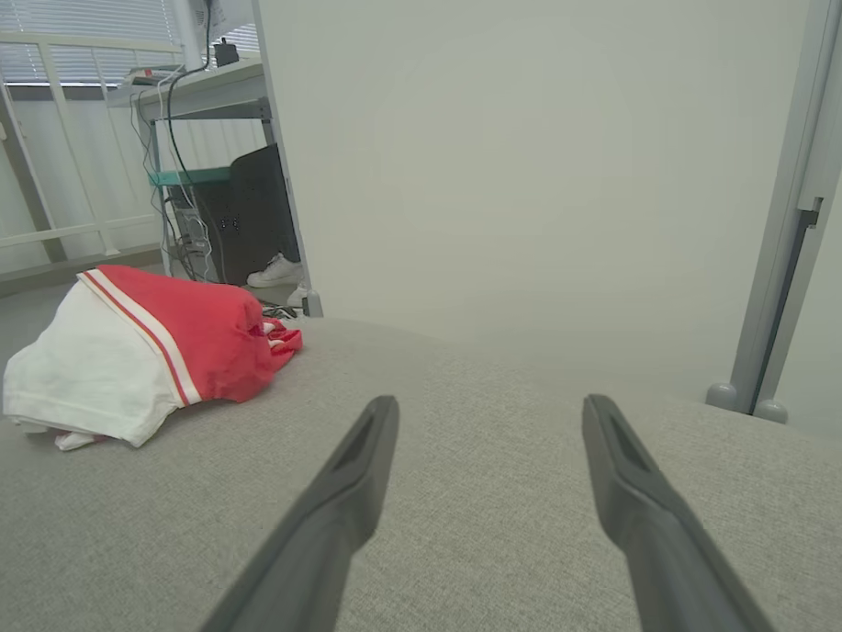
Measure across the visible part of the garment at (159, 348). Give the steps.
Actual size ≈ 15.8 cm
Opposite edges: (81, 444), (212, 284)
Apparent size = √((212 − 81)² + (444 − 284)²) = 207 px
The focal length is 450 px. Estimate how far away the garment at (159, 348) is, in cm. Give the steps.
Depth = focal length × actual size ÷ apparent size = 450 × 15.8 ÷ 207 = 34.3 cm
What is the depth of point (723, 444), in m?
0.313
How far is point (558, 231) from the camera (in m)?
0.705
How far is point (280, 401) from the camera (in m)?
0.372
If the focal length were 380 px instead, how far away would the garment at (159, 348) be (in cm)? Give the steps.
Depth = focal length × actual size ÷ apparent size = 380 × 15.8 ÷ 207 = 29.0 cm
